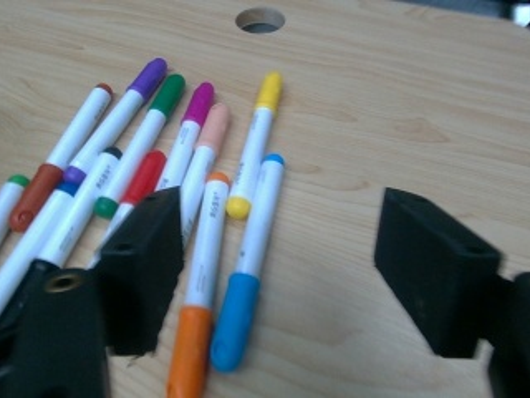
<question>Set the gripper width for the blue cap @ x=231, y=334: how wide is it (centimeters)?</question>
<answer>1.6 centimeters.</answer>
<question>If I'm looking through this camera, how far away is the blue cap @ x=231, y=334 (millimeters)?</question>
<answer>173 millimeters.</answer>
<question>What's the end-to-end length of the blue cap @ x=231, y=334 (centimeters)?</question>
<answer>4.7 centimeters.</answer>
